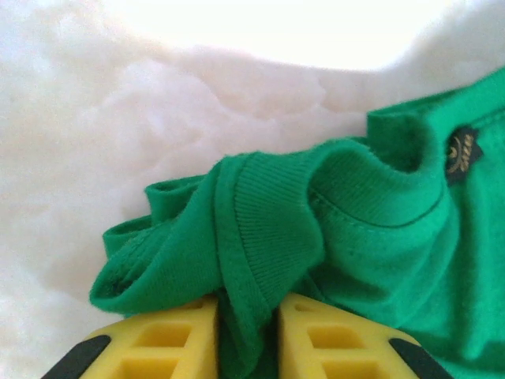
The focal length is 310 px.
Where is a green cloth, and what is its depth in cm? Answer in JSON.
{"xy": [355, 224], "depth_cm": 7.7}
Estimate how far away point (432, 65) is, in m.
0.113
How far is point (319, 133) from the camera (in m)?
0.105
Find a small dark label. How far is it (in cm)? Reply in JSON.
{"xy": [463, 153], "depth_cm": 10.6}
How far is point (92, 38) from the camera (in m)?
0.092
